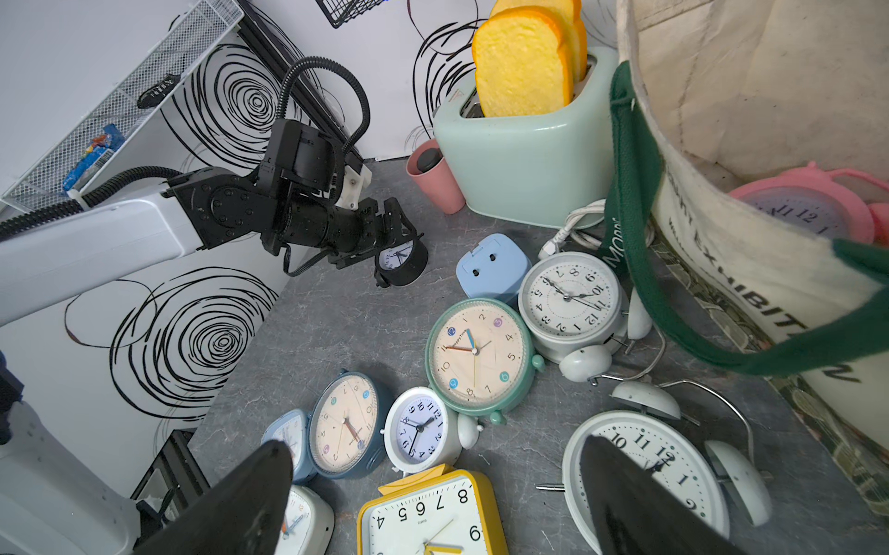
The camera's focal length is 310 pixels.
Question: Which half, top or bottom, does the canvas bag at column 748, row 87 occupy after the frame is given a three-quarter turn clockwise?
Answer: top

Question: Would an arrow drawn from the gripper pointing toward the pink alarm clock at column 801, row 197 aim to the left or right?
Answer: right

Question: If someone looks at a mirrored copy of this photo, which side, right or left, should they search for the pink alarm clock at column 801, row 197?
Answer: left

